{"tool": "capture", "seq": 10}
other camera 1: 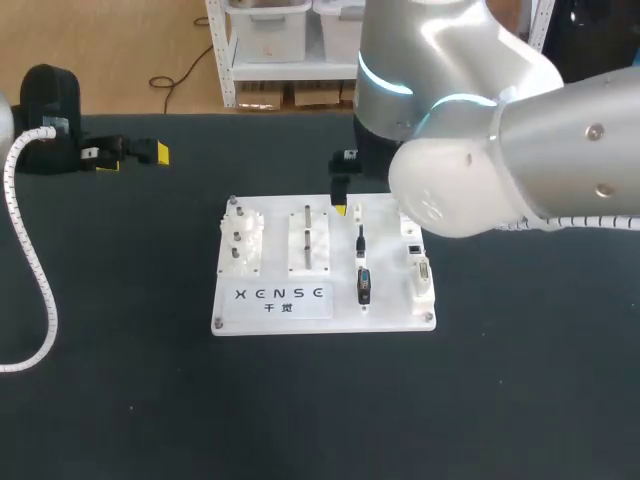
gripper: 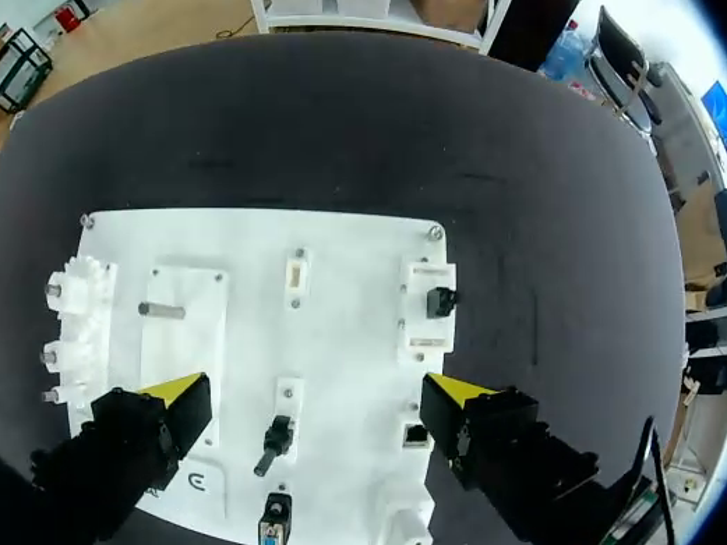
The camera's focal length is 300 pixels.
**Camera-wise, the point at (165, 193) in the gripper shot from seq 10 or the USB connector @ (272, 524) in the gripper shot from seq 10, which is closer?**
USB connector @ (272, 524) in the gripper shot from seq 10

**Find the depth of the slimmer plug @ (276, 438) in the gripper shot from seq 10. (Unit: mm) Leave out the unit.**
122

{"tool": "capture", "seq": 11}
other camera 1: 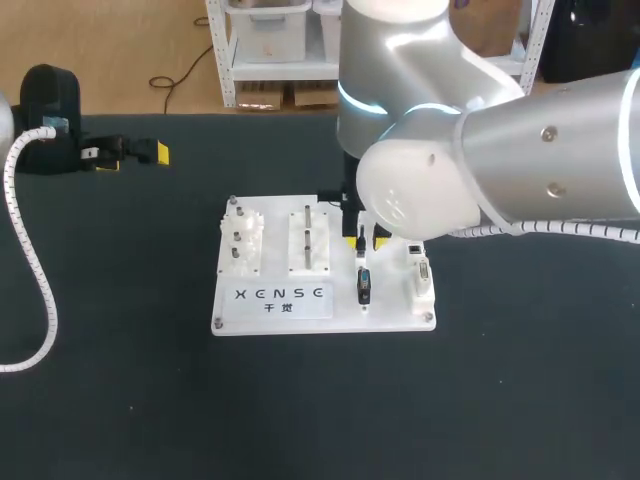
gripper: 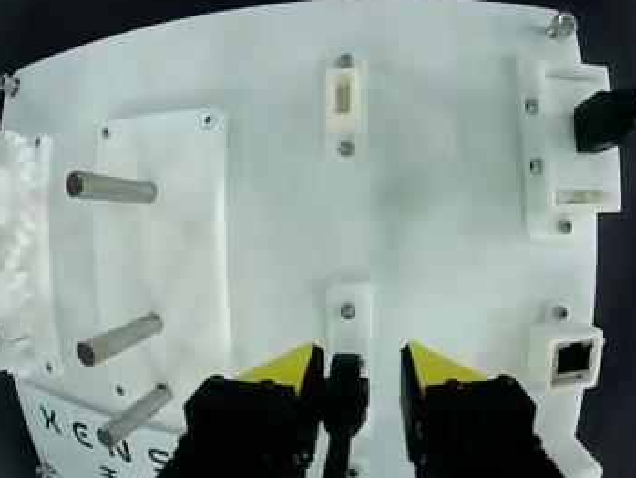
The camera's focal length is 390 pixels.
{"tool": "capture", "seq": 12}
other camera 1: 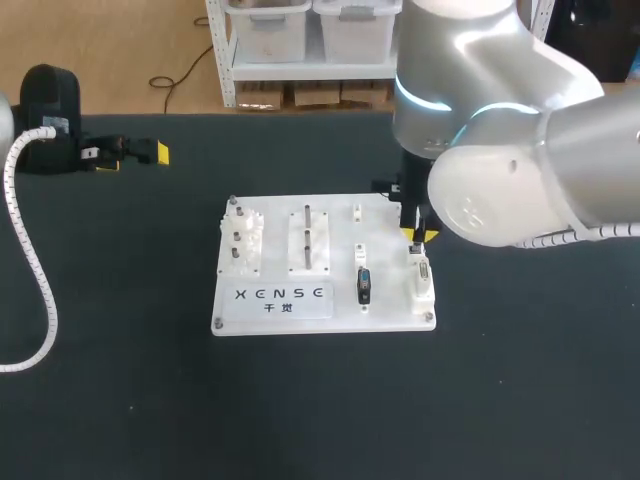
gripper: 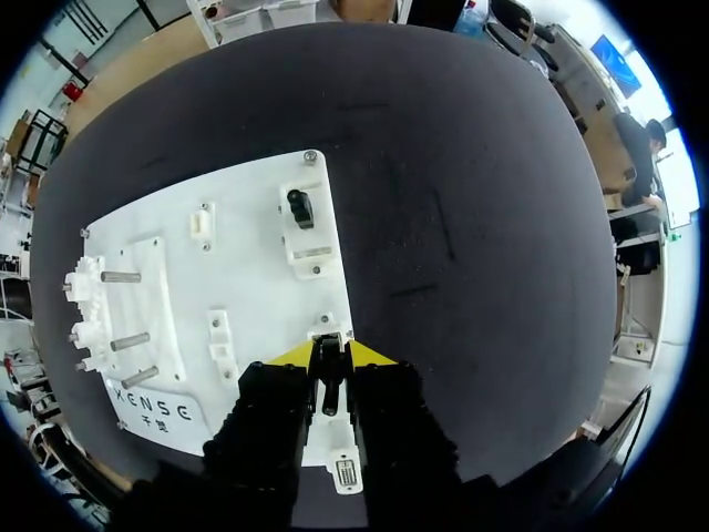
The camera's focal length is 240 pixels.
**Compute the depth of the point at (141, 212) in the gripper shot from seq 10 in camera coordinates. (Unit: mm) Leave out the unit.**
176

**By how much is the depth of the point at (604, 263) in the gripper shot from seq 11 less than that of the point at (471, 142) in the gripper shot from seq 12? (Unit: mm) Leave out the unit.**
52

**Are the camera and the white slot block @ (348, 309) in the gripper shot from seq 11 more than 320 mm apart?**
No.

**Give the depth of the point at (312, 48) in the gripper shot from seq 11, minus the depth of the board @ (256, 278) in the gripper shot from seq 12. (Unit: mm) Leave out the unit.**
-21

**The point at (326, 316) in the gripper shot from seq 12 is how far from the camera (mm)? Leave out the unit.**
151

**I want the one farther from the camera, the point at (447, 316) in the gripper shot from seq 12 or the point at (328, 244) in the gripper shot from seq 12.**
point at (447, 316) in the gripper shot from seq 12

